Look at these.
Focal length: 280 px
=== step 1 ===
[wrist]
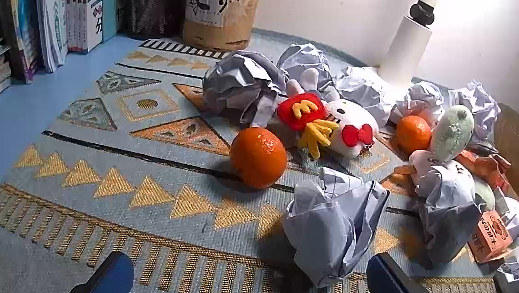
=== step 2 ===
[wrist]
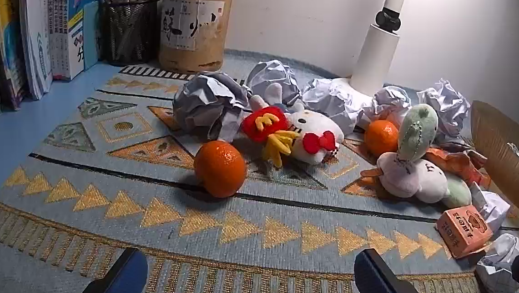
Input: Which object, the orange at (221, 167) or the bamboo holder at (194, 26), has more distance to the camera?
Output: the bamboo holder
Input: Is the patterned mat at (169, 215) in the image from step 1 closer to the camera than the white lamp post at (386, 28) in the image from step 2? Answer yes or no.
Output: yes
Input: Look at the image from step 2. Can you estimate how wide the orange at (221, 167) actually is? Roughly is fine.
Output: about 0.04 m
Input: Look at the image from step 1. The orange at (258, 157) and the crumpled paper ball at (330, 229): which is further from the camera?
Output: the orange
